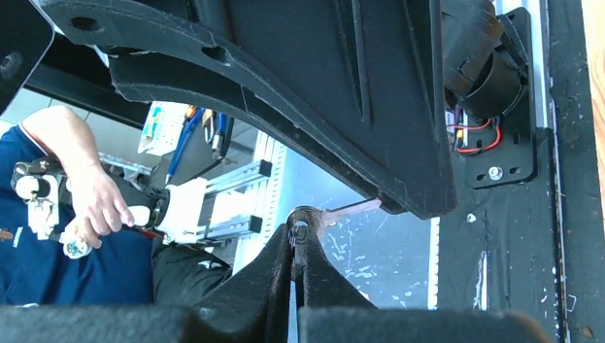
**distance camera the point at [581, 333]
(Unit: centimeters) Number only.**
32.0

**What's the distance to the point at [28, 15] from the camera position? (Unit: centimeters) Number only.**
14.5

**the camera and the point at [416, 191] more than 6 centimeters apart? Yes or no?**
Yes

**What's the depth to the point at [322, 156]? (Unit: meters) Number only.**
0.148

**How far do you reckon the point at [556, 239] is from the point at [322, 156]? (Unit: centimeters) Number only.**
30.5

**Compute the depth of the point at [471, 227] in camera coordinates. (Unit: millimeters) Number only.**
416

